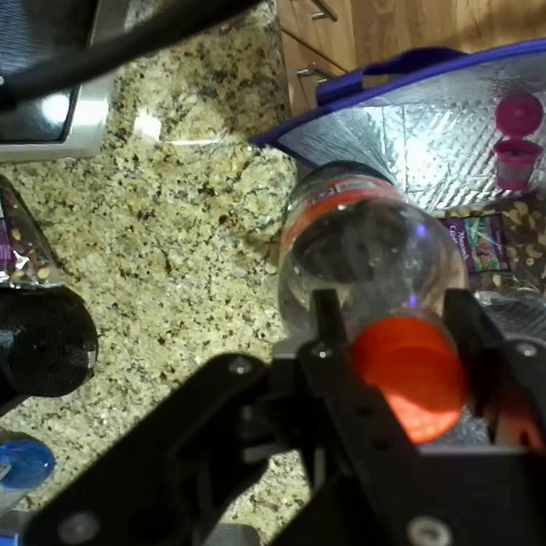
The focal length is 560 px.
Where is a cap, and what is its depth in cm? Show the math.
Pixel: (403, 355)
Edges: (376, 321), (455, 421)
Size in the image = sqrt((455 - 376)^2 + (421 - 321)^2) = 127 px
Actual size ≈ 3.1 cm
Depth = focal length * actual size / size in the image = 560 * 3.1 / 127 = 13.7 cm
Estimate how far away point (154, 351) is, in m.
0.61
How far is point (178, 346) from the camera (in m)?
0.61
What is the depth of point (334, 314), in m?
0.15
